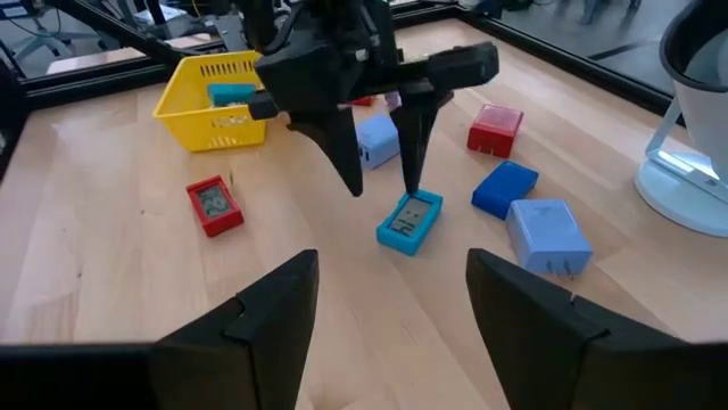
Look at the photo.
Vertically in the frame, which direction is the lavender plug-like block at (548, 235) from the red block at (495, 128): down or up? down
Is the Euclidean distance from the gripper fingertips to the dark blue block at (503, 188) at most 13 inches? yes
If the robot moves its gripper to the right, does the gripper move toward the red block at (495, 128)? yes
